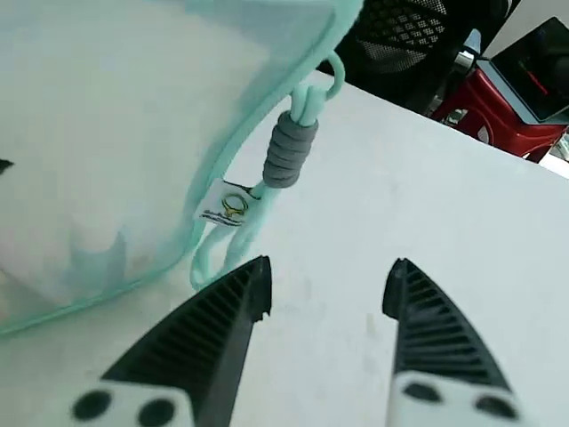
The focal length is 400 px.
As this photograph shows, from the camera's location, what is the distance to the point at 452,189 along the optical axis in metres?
0.372

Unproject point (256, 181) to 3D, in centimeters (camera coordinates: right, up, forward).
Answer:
(-2.8, 2.5, 31.3)

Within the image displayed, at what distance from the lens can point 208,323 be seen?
0.101 m

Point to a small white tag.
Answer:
(223,206)

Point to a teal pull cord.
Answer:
(212, 254)

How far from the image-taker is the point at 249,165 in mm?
320

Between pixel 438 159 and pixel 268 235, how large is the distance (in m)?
0.201

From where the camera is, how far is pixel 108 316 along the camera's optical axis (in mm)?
227

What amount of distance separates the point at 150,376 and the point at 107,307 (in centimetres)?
16.7

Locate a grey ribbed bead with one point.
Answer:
(291, 150)

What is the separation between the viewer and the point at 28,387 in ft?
0.652

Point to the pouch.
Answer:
[116, 116]

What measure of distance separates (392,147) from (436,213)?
7.8cm

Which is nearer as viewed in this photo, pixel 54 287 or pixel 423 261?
pixel 54 287

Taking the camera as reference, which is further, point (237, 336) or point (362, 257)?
point (362, 257)

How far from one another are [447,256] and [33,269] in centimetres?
28.8

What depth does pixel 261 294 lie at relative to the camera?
0.126 metres

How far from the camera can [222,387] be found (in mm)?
92

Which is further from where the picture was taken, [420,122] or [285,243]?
[420,122]

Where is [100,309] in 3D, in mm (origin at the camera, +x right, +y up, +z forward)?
(-109, -54, 228)

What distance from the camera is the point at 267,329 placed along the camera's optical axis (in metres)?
0.248
